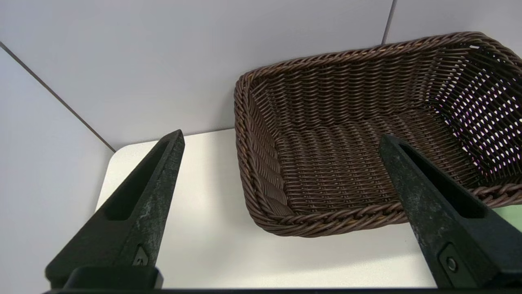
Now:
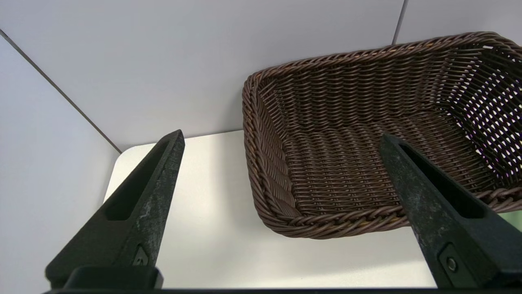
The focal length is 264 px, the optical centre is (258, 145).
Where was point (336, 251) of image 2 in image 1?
[326, 247]
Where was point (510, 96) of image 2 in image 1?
[495, 95]
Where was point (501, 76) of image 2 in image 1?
[487, 76]
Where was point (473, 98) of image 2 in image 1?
[460, 96]
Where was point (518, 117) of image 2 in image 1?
[501, 116]
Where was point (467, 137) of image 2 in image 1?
[454, 134]
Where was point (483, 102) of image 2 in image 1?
[469, 101]
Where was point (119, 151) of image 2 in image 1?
[113, 150]
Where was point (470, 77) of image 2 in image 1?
[458, 76]
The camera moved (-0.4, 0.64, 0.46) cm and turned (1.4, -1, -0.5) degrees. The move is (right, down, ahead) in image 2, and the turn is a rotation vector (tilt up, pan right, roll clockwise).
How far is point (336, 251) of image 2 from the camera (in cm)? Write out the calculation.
In image 1: (326, 247)
Lens distortion: small
Corrected for the turn = (326, 247) rotated by (-1.4, 1, 0.5) degrees = (331, 256)
Parallax in x = 331 - 336 = -5 px, too small to triangulate
Depth ≈ 28.1 cm
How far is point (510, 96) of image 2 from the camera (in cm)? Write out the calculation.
In image 1: (495, 95)
Lens distortion: small
Corrected for the turn = (495, 95) rotated by (-1.4, 1, 0.5) degrees = (503, 103)
Parallax in x = 503 - 510 = -7 px, too small to triangulate
Depth ≈ 28.1 cm
